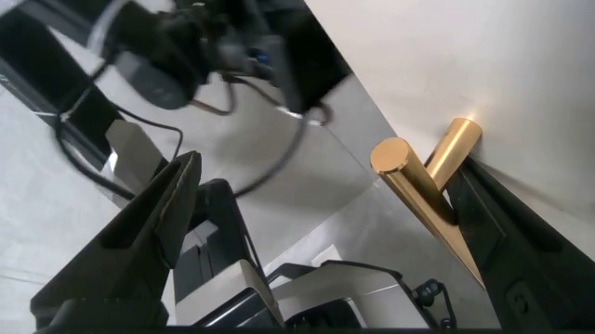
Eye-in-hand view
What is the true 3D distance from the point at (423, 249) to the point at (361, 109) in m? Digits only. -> 0.370
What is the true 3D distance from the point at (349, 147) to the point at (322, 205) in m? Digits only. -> 0.214
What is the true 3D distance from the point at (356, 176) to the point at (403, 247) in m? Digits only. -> 0.220
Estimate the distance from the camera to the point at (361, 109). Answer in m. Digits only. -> 0.702
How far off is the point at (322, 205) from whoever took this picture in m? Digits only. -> 0.899
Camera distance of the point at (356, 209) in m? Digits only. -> 0.915
